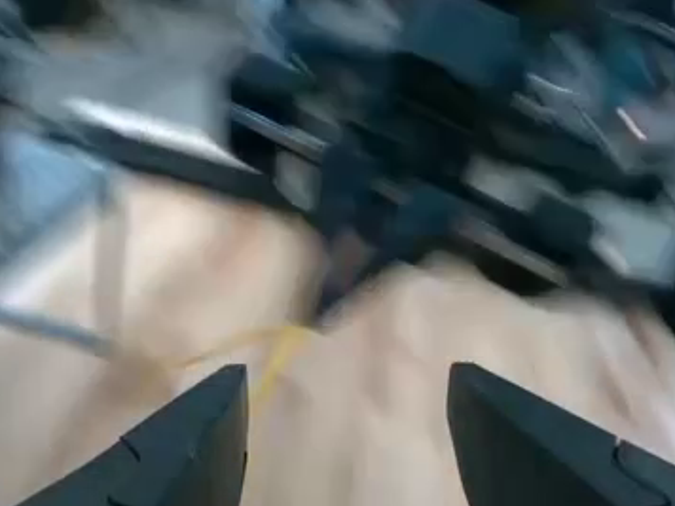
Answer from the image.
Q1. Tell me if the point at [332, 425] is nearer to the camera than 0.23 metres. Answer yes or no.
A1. no

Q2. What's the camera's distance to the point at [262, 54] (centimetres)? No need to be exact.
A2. It's about 28 centimetres away.

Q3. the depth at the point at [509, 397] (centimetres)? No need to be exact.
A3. Roughly 9 centimetres.

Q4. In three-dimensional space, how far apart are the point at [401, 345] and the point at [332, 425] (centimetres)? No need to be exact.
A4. Just about 13 centimetres.

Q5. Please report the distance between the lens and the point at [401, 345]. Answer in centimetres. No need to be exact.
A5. Estimated at 52 centimetres.

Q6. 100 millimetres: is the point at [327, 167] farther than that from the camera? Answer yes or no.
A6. yes

